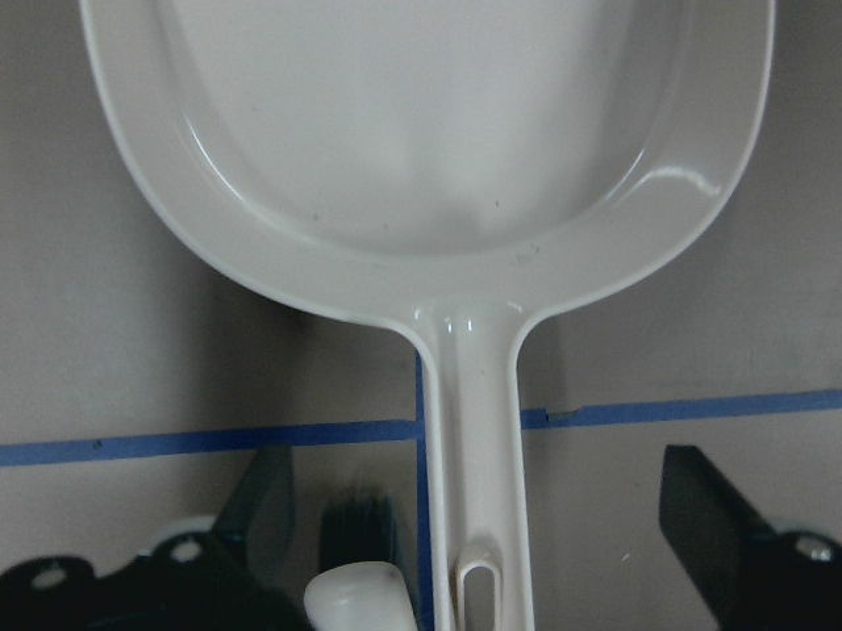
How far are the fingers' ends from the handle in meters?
0.040 m.
